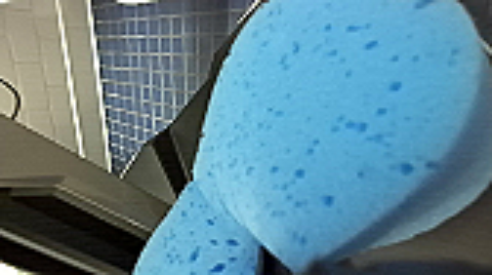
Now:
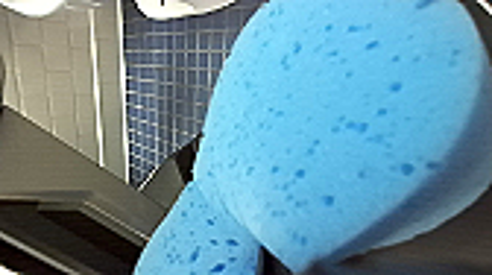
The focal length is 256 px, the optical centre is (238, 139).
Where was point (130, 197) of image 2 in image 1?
[106, 178]
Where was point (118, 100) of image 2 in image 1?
[94, 91]
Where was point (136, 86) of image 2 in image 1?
[110, 74]
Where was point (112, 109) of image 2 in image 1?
[88, 100]
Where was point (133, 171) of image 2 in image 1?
[114, 161]
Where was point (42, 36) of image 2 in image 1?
[5, 25]
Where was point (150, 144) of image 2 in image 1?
[130, 133]
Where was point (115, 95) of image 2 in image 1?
[91, 85]
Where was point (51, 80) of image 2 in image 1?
[20, 72]
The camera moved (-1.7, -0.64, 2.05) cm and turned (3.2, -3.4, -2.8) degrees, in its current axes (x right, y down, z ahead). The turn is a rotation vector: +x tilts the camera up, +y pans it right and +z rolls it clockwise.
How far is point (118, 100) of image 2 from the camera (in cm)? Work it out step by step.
Same point in image 1: (94, 91)
Lens distortion: small
Corrected for the turn = (94, 91) rotated by (-3.2, 3.4, 2.8) degrees = (117, 101)
Shift in x = 117 − 118 = -1 px, too small to triangulate
Depth by eye ≈ 107.8 cm
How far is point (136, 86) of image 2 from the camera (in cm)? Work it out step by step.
Same point in image 1: (110, 74)
Lens distortion: small
Corrected for the turn = (110, 74) rotated by (-3.2, 3.4, 2.8) degrees = (133, 85)
Shift in x = 133 − 136 = -3 px, too small to triangulate
Depth by eye ≈ 102.0 cm
